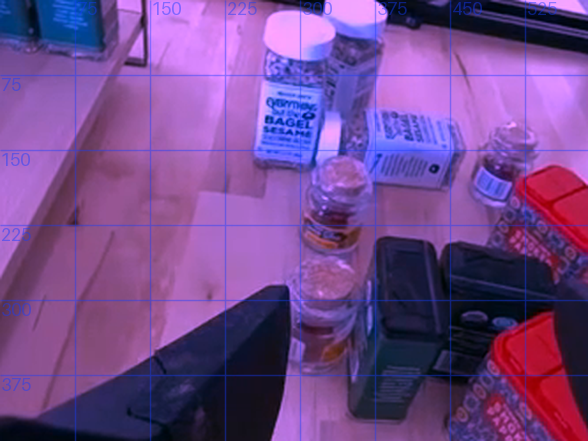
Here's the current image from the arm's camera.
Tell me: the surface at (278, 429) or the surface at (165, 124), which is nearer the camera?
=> surface at (278, 429)
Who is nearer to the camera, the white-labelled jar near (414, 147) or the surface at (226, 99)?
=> white-labelled jar near (414, 147)
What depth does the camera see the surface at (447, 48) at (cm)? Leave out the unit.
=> 61.5
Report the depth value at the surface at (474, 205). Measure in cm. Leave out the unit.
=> 43.1
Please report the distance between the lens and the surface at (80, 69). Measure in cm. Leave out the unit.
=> 41.2
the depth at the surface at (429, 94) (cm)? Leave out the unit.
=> 53.9
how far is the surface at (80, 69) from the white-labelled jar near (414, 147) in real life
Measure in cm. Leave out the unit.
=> 23.8
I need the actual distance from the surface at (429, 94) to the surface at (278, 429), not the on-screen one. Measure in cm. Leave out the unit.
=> 36.3
